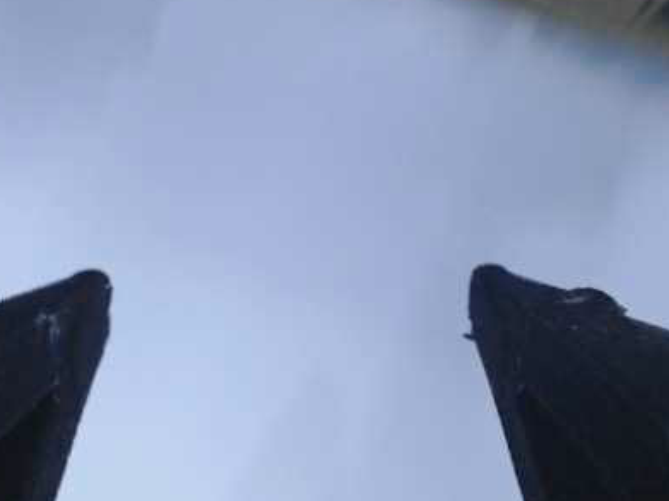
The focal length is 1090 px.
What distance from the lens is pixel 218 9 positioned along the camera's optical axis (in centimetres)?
21.0

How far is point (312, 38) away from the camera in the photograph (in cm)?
21.2

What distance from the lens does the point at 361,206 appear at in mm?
227

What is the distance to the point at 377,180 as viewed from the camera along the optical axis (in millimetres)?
224

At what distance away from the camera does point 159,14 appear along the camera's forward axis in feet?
0.69

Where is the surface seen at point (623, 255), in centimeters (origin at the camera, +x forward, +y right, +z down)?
(23.2, 6.1, 0.1)

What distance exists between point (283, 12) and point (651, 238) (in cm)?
9.0

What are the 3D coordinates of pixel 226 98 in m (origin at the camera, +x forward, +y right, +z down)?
(0.217, -0.022, -0.030)

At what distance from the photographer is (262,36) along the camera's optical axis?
212mm

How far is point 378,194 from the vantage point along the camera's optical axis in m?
0.23

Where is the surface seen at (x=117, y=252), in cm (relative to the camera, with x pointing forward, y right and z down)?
(23.3, -4.7, 0.0)

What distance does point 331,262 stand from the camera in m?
0.23

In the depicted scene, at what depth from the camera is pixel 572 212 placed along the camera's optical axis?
22.9cm
